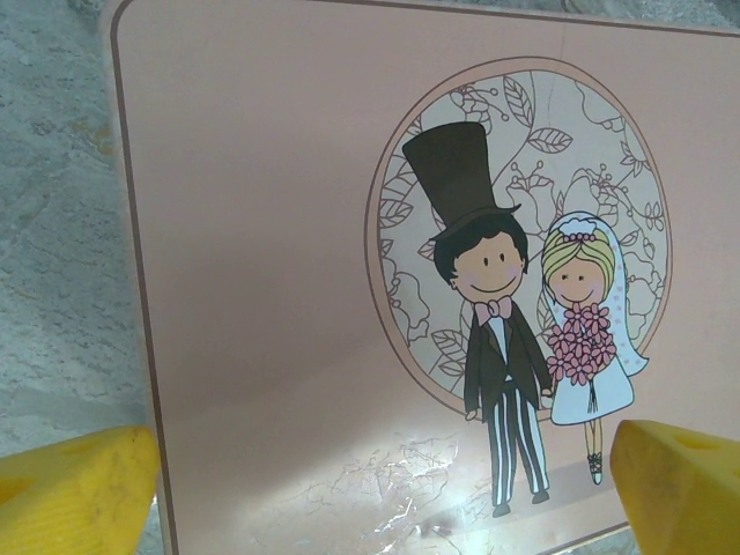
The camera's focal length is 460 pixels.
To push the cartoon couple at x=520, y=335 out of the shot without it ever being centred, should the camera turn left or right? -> Left
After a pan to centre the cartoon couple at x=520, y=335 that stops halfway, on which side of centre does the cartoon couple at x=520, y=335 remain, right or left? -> Right
